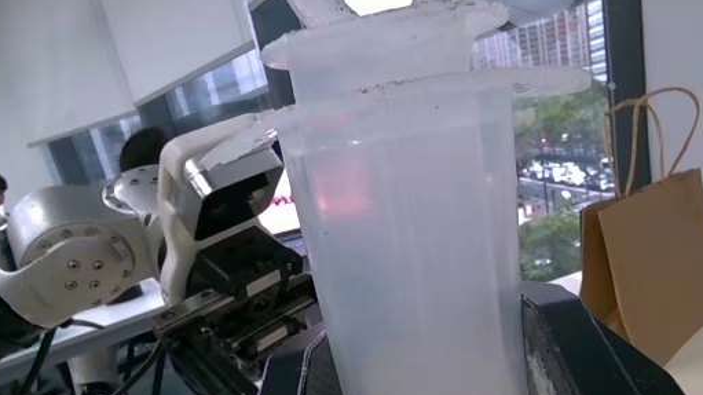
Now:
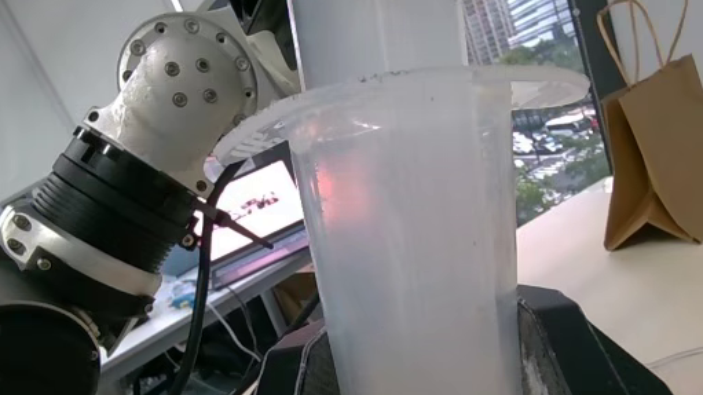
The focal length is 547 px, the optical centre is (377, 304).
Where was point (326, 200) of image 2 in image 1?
moved
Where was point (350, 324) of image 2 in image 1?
moved
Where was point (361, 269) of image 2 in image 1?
moved
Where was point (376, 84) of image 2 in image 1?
moved
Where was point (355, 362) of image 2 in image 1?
moved
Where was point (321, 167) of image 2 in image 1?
moved
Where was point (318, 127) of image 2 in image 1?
moved
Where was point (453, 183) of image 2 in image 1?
moved
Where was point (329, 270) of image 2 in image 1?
moved
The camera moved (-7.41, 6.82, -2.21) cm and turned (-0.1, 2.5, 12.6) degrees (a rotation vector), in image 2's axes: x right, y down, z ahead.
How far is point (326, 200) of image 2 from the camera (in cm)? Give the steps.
In image 1: it moved, so can't triangulate
Estimated depth ≈ 8.3 cm
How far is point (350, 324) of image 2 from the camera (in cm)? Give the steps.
In image 1: it moved, so can't triangulate
Estimated depth ≈ 8.5 cm
